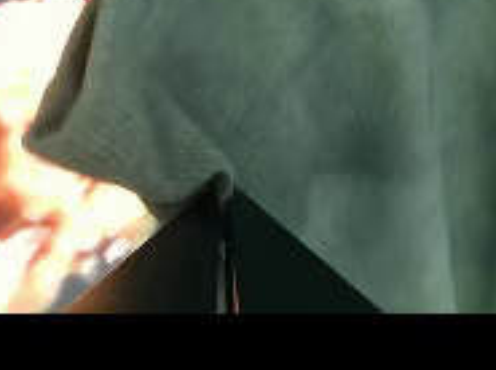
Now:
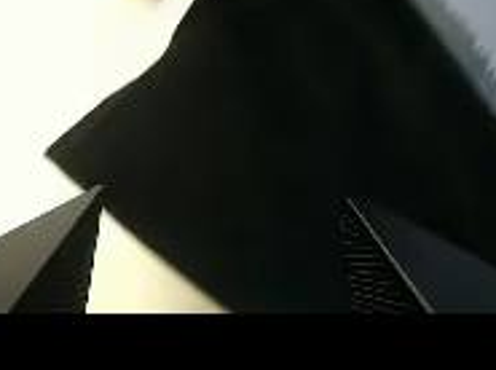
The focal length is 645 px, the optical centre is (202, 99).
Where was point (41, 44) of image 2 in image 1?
out of view
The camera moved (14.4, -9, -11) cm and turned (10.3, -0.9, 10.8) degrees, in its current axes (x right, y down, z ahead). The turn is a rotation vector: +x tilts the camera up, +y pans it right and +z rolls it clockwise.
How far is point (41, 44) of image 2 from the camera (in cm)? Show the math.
Same point in image 1: out of view, so can't triangulate
Depth: about 29.1 cm
